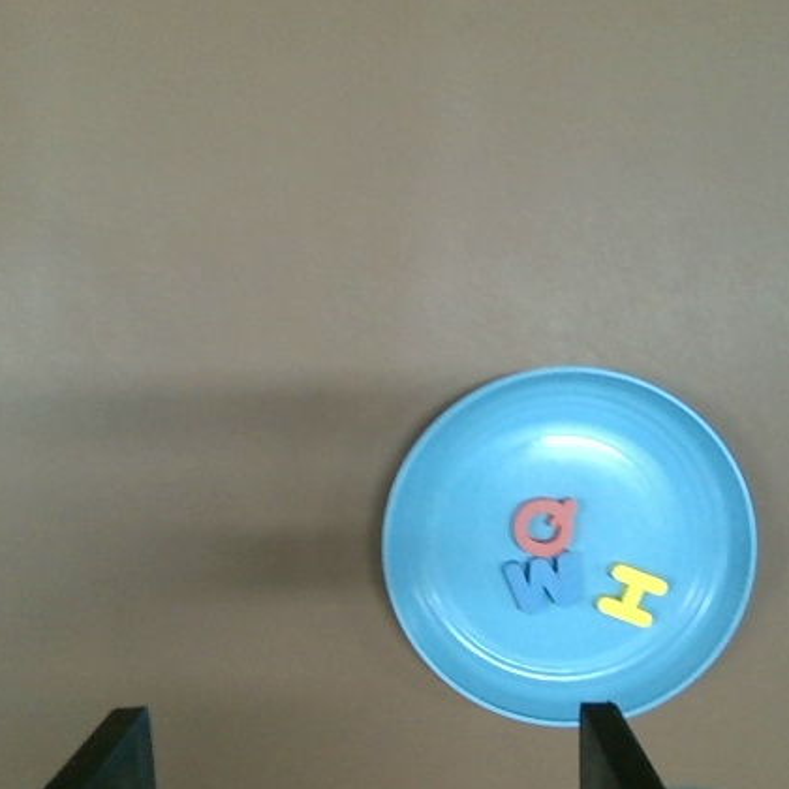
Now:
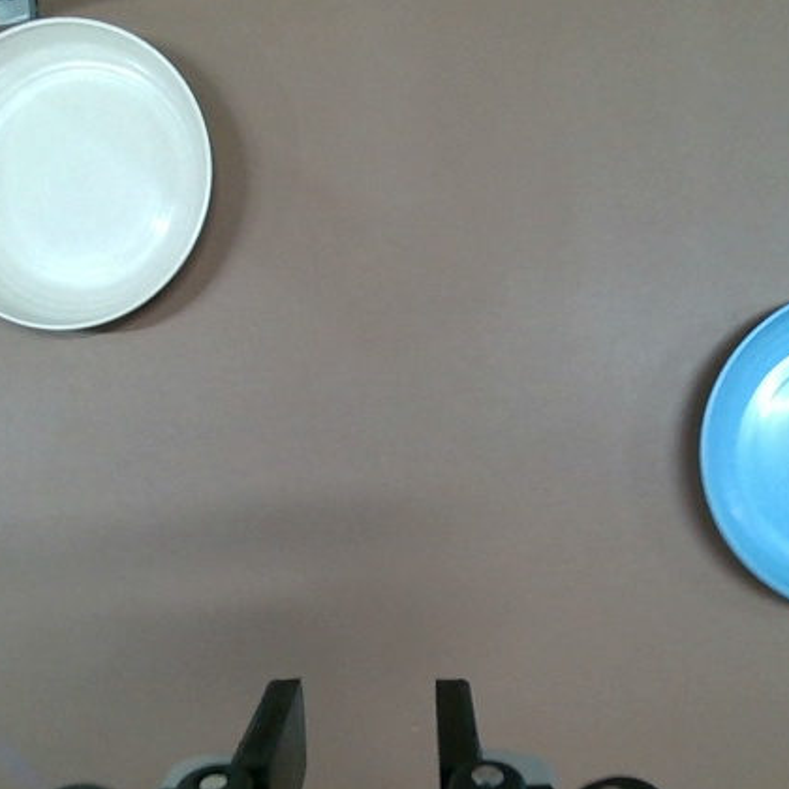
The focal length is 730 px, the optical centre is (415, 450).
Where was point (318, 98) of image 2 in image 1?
[11, 78]
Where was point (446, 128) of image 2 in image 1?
[152, 131]
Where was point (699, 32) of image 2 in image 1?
[444, 49]
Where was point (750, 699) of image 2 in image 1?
[429, 785]
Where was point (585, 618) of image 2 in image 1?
[266, 686]
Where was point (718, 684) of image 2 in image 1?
[397, 767]
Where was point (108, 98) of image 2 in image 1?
out of view
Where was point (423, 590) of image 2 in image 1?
[101, 638]
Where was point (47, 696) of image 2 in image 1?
out of view
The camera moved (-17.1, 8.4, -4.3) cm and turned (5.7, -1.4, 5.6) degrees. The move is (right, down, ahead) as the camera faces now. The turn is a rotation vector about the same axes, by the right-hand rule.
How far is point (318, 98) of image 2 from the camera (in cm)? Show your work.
Same point in image 1: (11, 78)
Lens distortion: small
With the camera's turn undone = (11, 78) rotated by (-5.7, 1.4, -5.6) degrees = (21, 207)
Parallax in x = 21 − 318 = -297 px
Pixels from centre = 21 − 415 = -394 px
Depth = (focal length × move right − pixels from centre × move ahead) / parallax = (730 × (-17.1) − (-394) × (-4.3)) / (-297) = (-12483 − 1694.2) / (-297) = -14177.2 / (-297) = 47.7 cm
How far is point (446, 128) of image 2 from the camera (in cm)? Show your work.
Same point in image 1: (152, 131)
Lens distortion: small
With the camera's turn undone = (152, 131) rotated by (-5.7, 1.4, -5.6) degrees = (156, 241)
Parallax in x = 156 − 446 = -290 px
Pixels from centre = 156 − 415 = -259 px
Depth = (focal length × move right − pixels from centre × move ahead) / parallax = (730 × (-17.1) − (-259) × (-4.3)) / (-290) = (-12483 − 1113.7) / (-290) = -13596.7 / (-290) = 46.9 cm
